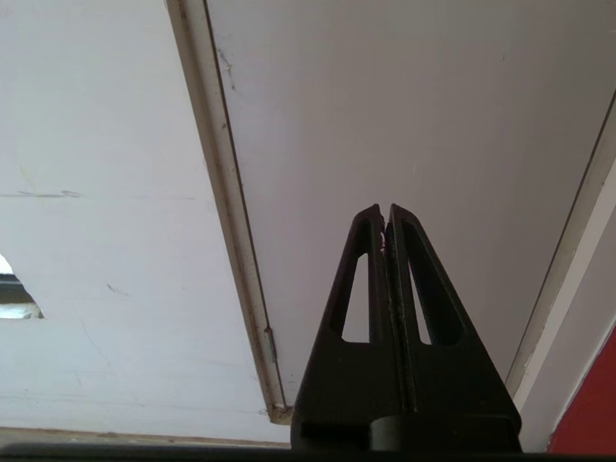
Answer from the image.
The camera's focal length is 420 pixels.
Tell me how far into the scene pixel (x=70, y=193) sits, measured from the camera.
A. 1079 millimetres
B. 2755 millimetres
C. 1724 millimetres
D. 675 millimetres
D
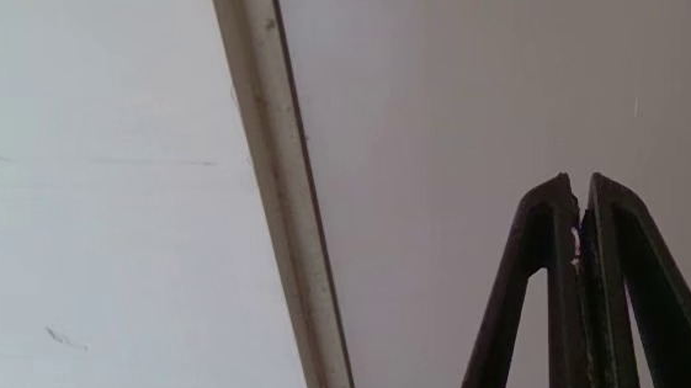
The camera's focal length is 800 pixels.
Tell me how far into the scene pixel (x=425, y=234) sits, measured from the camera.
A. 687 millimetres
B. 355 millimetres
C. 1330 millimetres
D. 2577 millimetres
A
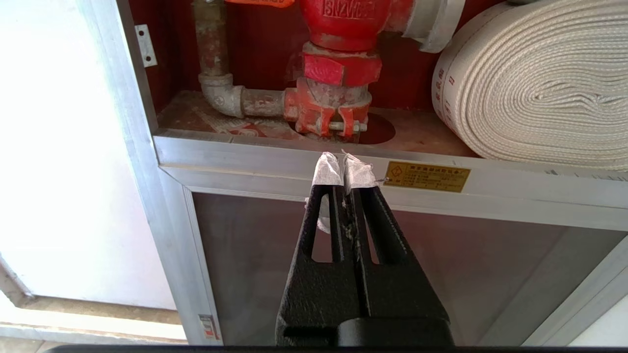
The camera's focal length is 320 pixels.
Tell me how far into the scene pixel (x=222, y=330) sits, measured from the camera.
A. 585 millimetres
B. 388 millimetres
A
